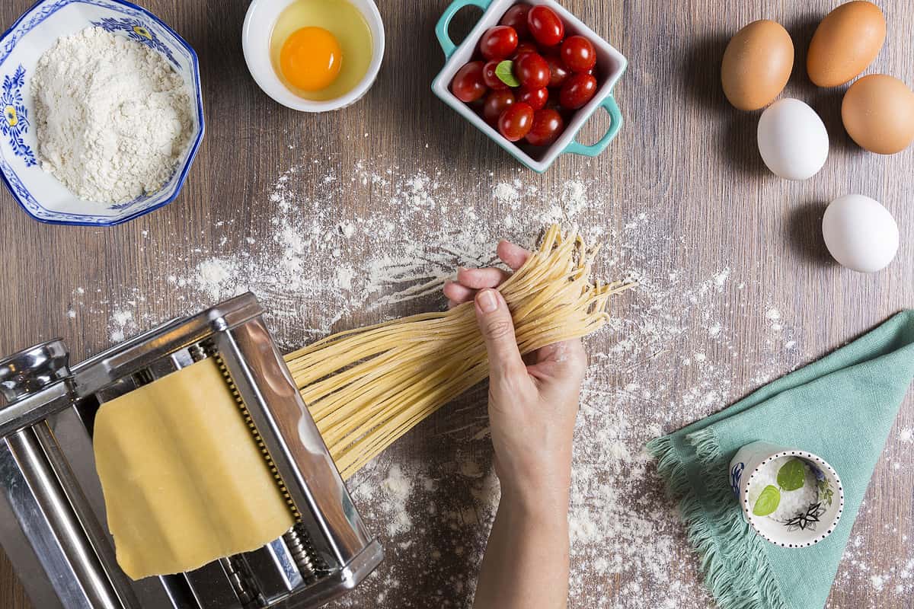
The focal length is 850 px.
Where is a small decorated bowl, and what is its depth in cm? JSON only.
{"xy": [786, 494], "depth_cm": 48.9}
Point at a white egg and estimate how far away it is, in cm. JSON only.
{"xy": [792, 140], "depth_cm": 50.3}
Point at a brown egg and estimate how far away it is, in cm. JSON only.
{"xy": [757, 65], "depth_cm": 49.9}
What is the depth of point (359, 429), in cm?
49.4
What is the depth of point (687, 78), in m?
0.531
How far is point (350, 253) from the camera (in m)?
0.528
